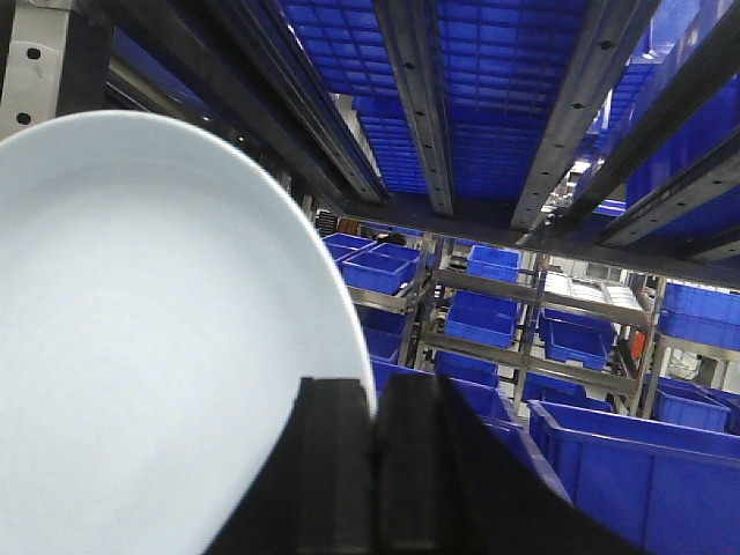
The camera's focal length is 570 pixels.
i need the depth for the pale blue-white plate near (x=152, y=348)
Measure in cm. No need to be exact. 17 centimeters from the camera.
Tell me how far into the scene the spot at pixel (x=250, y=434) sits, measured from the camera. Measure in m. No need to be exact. Estimated at 0.16 meters.
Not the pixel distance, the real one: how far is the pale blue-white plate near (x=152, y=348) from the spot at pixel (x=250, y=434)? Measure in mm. It comes to 39 millimeters.
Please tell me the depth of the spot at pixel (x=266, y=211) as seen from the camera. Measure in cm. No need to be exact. Looks like 15 centimeters.
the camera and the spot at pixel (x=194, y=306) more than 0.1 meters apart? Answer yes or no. yes
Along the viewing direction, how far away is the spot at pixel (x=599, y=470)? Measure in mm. Estimated at 852 millimeters.
